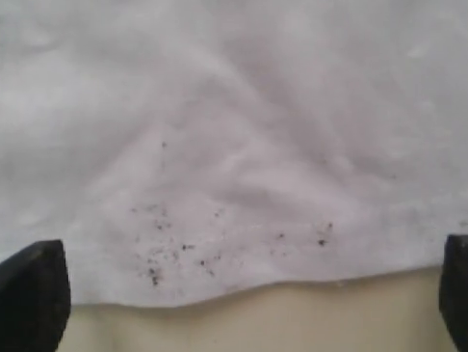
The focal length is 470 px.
Query: What's the left-right and up-down distance between where the gripper is pointing and the speckled hem near (233, 273)? Roughly is fine.
Result: Centering the claw on the speckled hem near (233, 273) means moving it 1 cm left and 1 cm down.
Query: What distance separates the speckled hem near (233, 273) from the camera? Roughly is fine.
Result: Along the camera's viewing axis, the speckled hem near (233, 273) is 14 cm out.
